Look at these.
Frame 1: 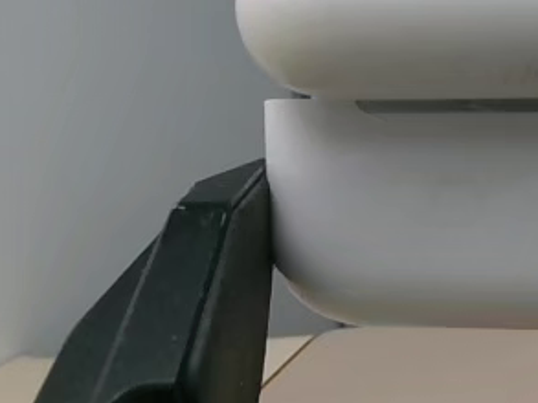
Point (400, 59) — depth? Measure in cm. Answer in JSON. {"value_cm": 7.6}
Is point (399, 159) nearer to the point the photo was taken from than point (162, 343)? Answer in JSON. {"value": false}
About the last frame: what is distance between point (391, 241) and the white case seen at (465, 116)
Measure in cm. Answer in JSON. {"value_cm": 1.8}
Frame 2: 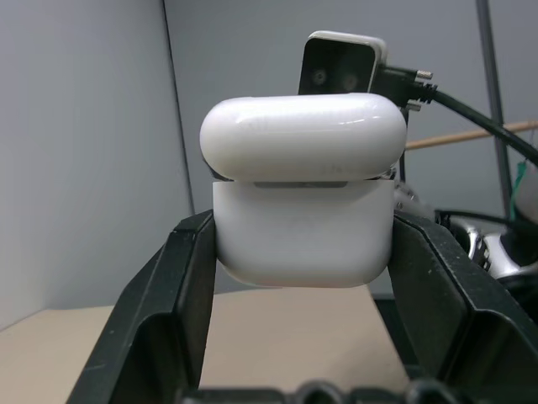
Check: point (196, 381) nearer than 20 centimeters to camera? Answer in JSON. {"value": true}
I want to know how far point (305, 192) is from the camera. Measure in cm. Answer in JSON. {"value_cm": 8.7}
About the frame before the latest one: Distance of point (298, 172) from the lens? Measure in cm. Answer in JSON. {"value_cm": 9.1}
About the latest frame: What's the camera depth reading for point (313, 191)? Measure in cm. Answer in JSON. {"value_cm": 8.7}
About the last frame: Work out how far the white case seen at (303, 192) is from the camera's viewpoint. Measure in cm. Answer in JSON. {"value_cm": 8.7}
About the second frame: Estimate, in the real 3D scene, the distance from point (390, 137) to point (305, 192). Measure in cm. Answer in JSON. {"value_cm": 2.5}
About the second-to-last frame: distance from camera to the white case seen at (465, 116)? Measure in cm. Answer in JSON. {"value_cm": 8.3}
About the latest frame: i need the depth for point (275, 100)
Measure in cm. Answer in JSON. {"value_cm": 7.8}
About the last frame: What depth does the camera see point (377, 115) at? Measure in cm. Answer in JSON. {"value_cm": 7.4}
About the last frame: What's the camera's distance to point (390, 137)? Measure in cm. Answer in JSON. {"value_cm": 7.4}
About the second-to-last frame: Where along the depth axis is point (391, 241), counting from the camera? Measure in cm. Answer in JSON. {"value_cm": 8.8}
